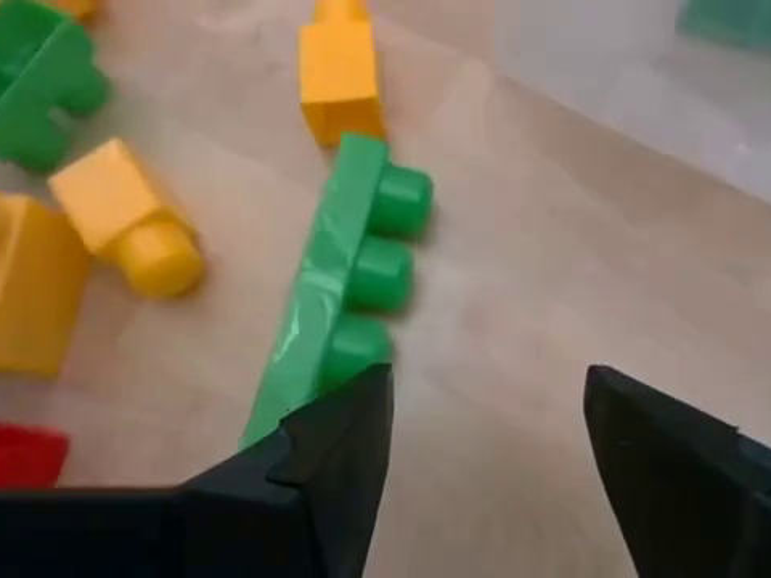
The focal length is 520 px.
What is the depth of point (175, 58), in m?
0.247
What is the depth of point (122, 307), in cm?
21.7
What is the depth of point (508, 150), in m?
0.231
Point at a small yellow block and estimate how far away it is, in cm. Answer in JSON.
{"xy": [341, 105], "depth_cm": 20.6}
